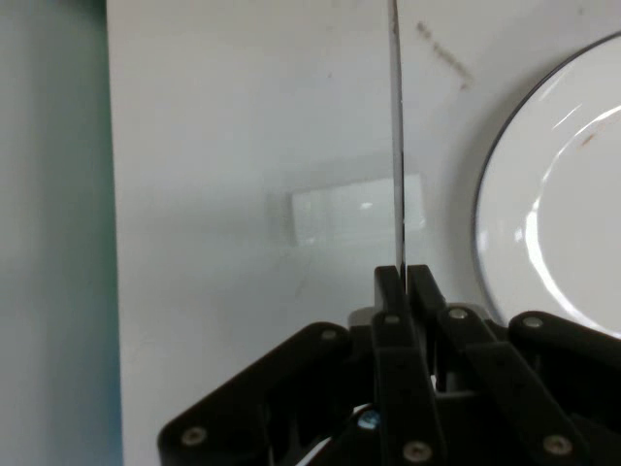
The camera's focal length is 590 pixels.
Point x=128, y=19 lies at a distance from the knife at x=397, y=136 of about 7 in.
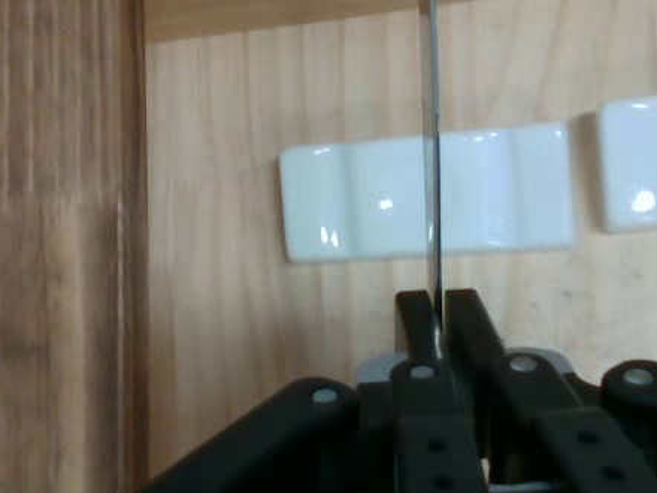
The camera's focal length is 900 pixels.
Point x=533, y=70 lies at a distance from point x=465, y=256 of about 3 in.
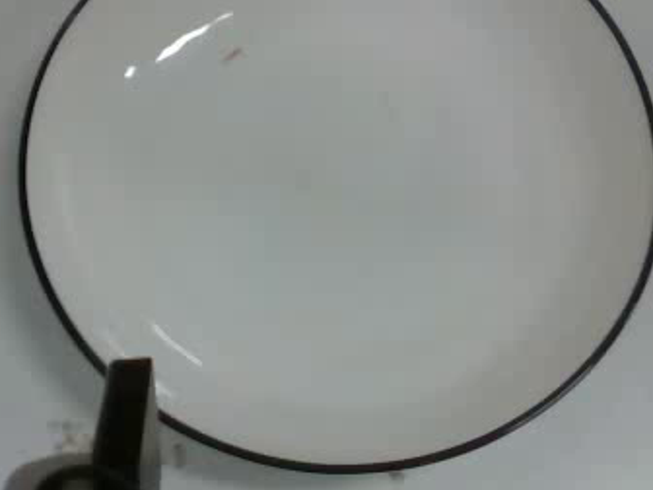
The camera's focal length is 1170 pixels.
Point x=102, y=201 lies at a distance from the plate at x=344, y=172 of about 3 in.
